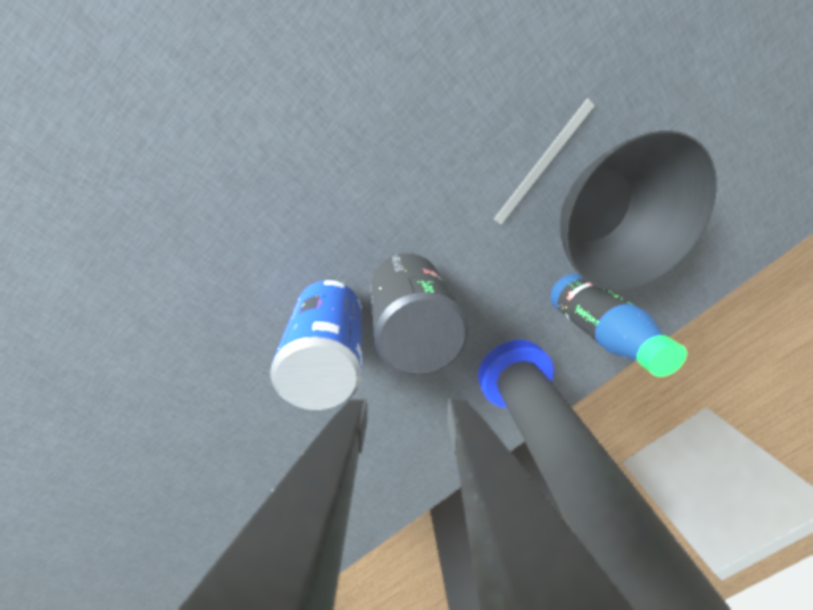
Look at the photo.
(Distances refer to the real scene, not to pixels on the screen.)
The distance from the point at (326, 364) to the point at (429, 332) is 8.0 centimeters.
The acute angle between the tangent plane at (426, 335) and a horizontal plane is 0 degrees.
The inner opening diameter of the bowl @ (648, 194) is 13.0 centimeters.
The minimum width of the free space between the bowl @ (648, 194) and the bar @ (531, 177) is 3.0 centimeters.
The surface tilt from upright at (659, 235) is 28 degrees.
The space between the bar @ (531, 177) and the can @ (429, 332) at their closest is 7.5 centimeters.
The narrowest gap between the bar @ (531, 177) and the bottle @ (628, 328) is 10.1 centimeters.
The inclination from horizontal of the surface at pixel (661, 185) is 59 degrees.
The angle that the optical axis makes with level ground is 64 degrees.
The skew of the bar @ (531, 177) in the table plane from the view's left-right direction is 54 degrees.
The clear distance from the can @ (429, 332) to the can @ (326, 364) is 1.4 centimeters.
